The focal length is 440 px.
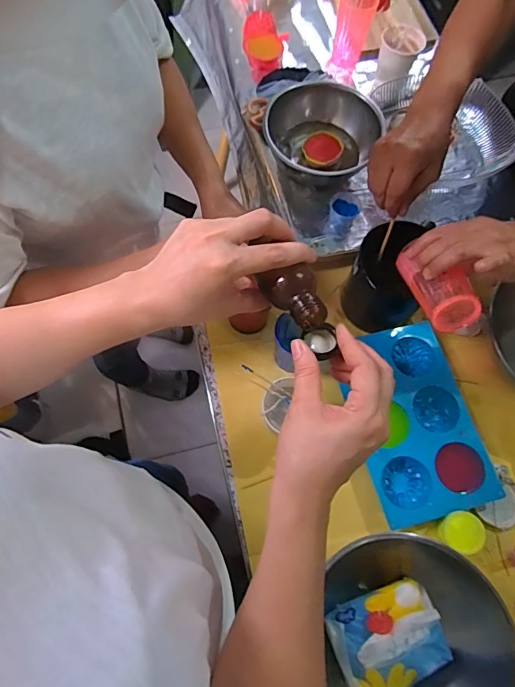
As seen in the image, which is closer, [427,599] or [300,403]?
[300,403]

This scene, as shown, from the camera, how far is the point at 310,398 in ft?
1.076

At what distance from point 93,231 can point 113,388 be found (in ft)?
3.033

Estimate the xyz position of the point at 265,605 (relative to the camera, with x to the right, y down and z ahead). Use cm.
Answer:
(0.5, 18.1, 30.0)

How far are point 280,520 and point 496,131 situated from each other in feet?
2.513

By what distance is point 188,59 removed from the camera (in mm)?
1615

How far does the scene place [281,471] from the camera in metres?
0.315

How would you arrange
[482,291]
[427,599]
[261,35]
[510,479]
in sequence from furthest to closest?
1. [261,35]
2. [482,291]
3. [510,479]
4. [427,599]

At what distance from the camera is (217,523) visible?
1.211 meters

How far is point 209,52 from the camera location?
3.326 ft

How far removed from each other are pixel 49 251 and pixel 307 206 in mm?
418

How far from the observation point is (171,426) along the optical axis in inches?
52.02

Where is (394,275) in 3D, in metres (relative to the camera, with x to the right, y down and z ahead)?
(0.192, -0.095, 0.625)

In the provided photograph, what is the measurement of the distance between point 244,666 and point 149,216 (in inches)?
19.80

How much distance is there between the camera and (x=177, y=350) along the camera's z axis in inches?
54.11

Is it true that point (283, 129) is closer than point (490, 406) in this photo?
No

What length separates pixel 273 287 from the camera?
0.370 meters

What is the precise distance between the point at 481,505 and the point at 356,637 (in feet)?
0.805

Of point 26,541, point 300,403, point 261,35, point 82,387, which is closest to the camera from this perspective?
point 26,541

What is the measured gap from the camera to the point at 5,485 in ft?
0.738

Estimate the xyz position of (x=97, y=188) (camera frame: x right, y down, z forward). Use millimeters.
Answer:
(-176, -170, 479)

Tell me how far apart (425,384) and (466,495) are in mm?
153

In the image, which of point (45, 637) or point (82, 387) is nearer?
point (45, 637)
